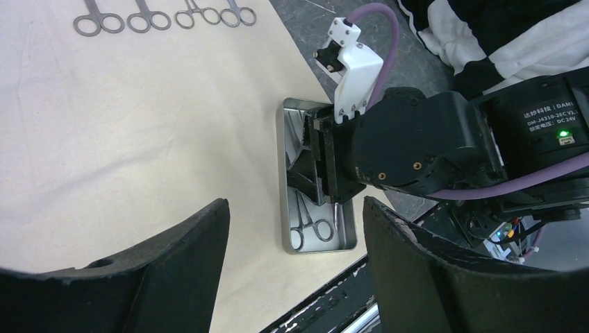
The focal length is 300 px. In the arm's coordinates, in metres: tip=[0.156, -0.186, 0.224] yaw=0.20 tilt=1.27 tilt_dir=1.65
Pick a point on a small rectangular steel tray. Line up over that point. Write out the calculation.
Small rectangular steel tray: pixel (332, 225)
Where the gripper would land: (229, 248)
Gap right in the image: about 0.130 m
Gap up in the image: about 0.034 m
Image right, in the arm's axes = (cos(yaw), sin(yaw)) = (cos(0.20), sin(0.20)) = (0.980, 0.199)
Image up, in the arm's axes = (-sin(yaw), cos(yaw)) = (-0.199, 0.980)
Move = gap right * image right + gap up * image up = 0.130 * (0.980, 0.199) + 0.034 * (-0.199, 0.980) = (0.121, 0.059) m
Goal = tip + move = (0.156, -0.186) + (0.121, 0.059) = (0.277, -0.127) m
Length of the move = sqrt(0.121^2 + 0.059^2) = 0.135 m
Lined up already (within 0.02 m)? 0.135 >= 0.02, so no
